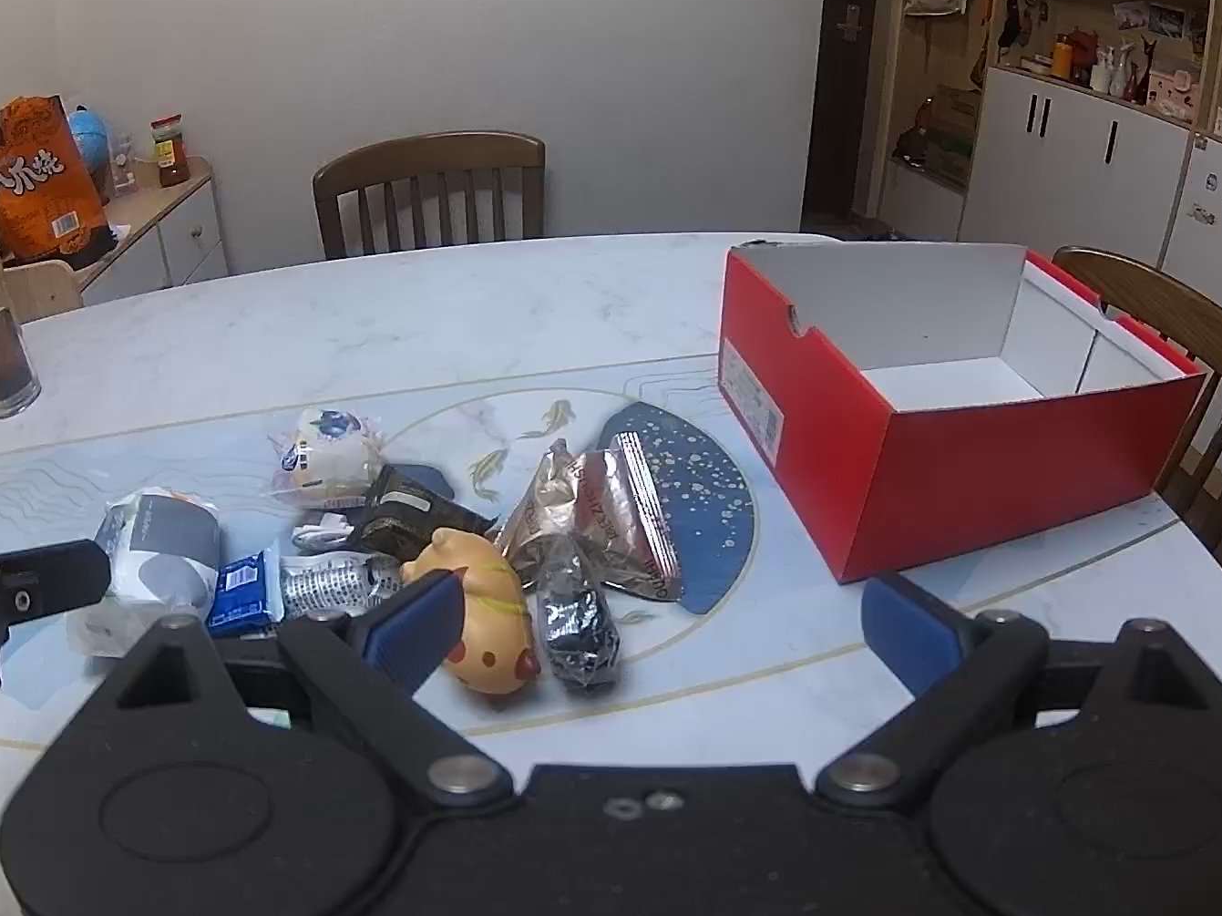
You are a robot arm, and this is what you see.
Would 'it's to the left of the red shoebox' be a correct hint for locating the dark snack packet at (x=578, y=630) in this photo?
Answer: yes
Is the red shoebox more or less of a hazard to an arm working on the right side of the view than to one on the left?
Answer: more
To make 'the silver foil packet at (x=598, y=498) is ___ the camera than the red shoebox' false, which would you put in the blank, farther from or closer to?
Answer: farther from
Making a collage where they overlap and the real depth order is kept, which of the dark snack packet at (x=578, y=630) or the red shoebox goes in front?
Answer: the dark snack packet
